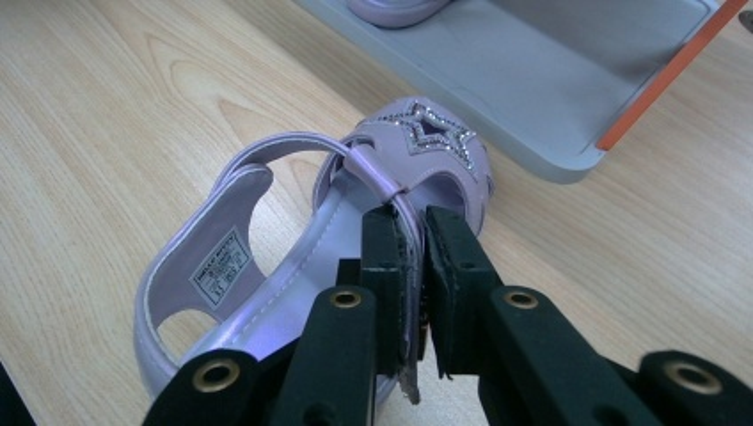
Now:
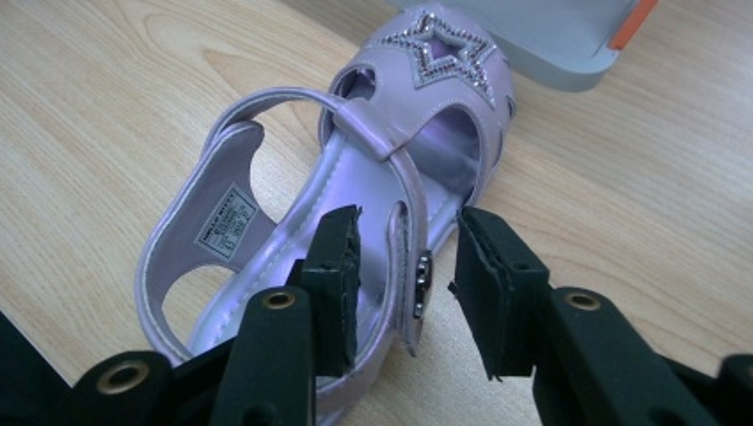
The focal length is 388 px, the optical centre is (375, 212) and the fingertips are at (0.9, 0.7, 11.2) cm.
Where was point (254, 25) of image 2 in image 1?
[270, 82]
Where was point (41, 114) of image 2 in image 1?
[61, 143]
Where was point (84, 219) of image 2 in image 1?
[78, 249]
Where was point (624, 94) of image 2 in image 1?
[606, 192]
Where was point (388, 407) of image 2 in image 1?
out of view
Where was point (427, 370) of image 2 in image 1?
out of view
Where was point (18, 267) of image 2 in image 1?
[8, 288]
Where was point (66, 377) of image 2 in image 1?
[30, 406]
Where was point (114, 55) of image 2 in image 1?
[137, 95]
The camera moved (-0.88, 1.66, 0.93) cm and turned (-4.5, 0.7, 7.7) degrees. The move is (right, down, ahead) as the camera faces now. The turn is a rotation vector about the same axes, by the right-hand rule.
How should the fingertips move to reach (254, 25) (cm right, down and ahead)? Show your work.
Same point in image 1: (270, 82)
Lens distortion: small
Without the rotation = (270, 82) rotated by (4.5, -0.7, -7.7) degrees = (243, 63)
Disparity in y = 63 - 25 = 38 px
Pixels from centre = 63 - 212 = -149 px
Depth = (focal length * move down - pixels from centre * move ahead) / disparity = (388 * 1.66 - (-149) * 0.93) / 38 = (644.08 - (-138.57)) / 38 = 782.65 / 38 = 20.6 cm
Right of the camera = (x - centre x) * depth / focal length = (254 - 375) * 20.6 / 388 = -6.4 cm
Down from the camera = (y - centre y) * depth / focal length = (25 - 212) * 20.6 / 388 = -9.9 cm
Offset = (right, down, depth) - fingertips = (-6.4, -9.9, 20.6) - (0.9, 0.7, 11.2) = (-7.3, -10.6, 9.4) cm
If I closed now, would that point be between the fingertips? no
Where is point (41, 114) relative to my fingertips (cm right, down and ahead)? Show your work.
Same point in image 1: (61, 143)
Lens distortion: small
Without the rotation = (61, 143) rotated by (4.5, -0.7, -7.7) degrees = (40, 155)
Disparity in y = 155 - 114 = 41 px
Pixels from centre = 155 - 212 = -57 px
Depth = (focal length * move down - pixels from centre * move ahead) / disparity = (388 * 1.66 - (-57) * 0.93) / 41 = (644.08 - (-53.01)) / 41 = 697.09 / 41 = 17.0 cm
Right of the camera: about -14.8 cm
Down from the camera: about -4.4 cm
Offset = (right, down, depth) - fingertips = (-14.8, -4.4, 17.0) - (0.9, 0.7, 11.2) = (-15.7, -5.1, 5.8) cm
If I closed now, would that point be between the fingertips? no
